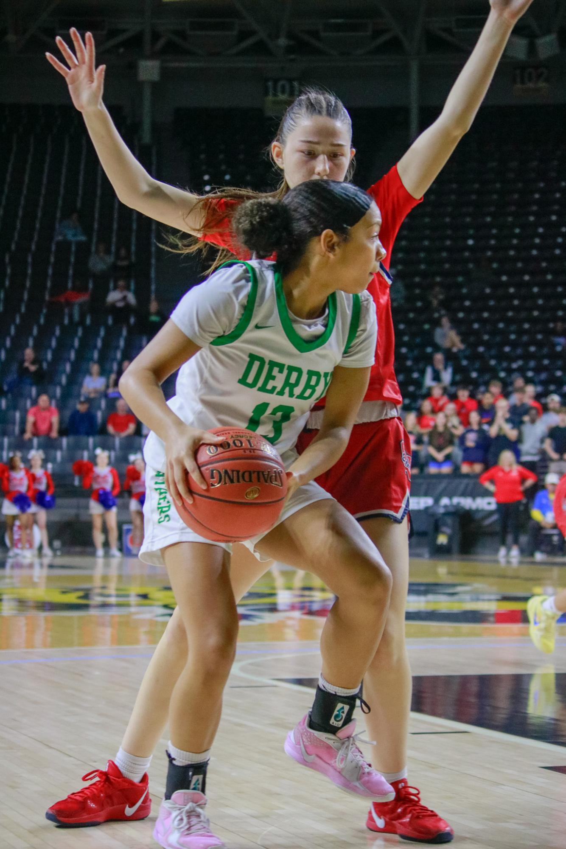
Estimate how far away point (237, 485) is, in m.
2.42
